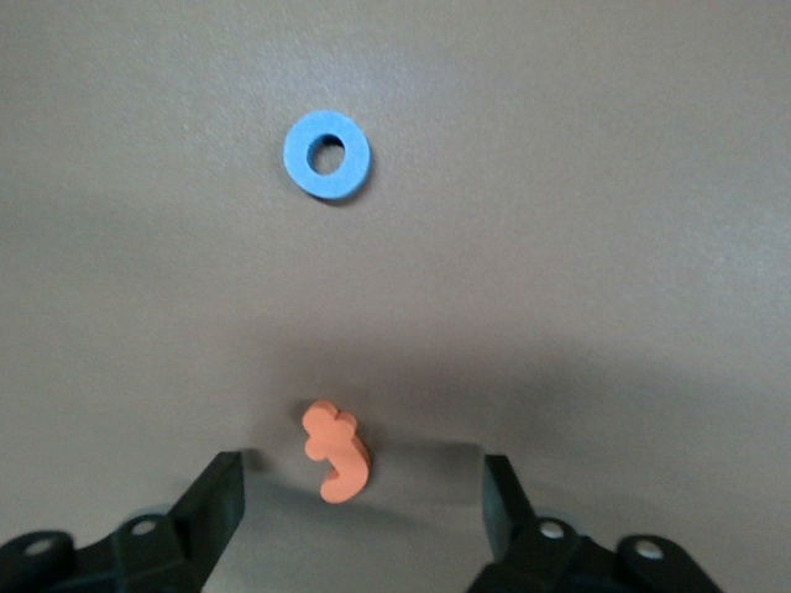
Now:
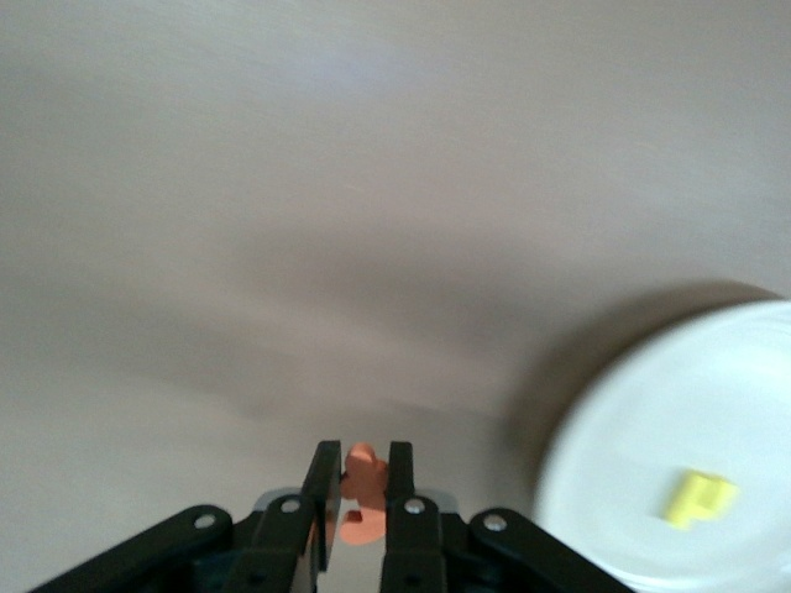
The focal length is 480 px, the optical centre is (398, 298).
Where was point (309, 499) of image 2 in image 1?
on the gripper
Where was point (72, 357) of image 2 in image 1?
[458, 416]
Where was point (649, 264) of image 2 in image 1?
out of view
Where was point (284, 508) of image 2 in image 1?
on the gripper
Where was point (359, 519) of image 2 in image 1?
moved
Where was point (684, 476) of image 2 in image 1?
out of view
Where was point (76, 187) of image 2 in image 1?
[500, 178]
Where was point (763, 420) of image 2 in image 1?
out of view
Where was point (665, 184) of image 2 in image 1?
out of view
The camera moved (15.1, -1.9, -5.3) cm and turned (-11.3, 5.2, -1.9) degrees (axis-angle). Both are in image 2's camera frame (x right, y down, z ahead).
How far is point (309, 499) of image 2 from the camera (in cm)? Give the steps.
Match in image 1: it moves with the camera, so can't triangulate
Depth ≈ 12.2 cm
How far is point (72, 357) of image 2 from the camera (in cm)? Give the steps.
Match in image 1: (458, 416)
Lens distortion: small
With the camera's turn undone = (458, 416) rotated by (11.3, -5.2, 1.9) degrees = (411, 320)
Parallax in x = 411 - 72 = 339 px
Pixels from centre = 411 - 398 = 13 px
Depth = (focal length · move right - pixels from centre · move ahead) / parallax = (480 · 15.1 - 13 · (-5.3)) / 339 = (7248 - (-68.9)) / 339 = 7316.9 / 339 = 21.6 cm
